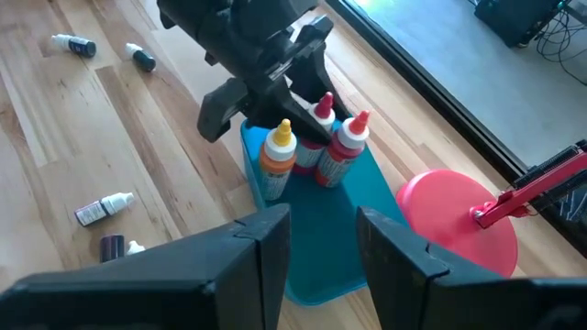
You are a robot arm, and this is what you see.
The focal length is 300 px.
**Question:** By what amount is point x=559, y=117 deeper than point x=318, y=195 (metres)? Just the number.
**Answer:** 1.70

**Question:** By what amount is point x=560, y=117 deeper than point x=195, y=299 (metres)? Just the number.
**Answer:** 2.02

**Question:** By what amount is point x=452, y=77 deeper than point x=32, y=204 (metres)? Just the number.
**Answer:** 1.74

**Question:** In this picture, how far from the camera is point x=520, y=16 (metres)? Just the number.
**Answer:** 2.29

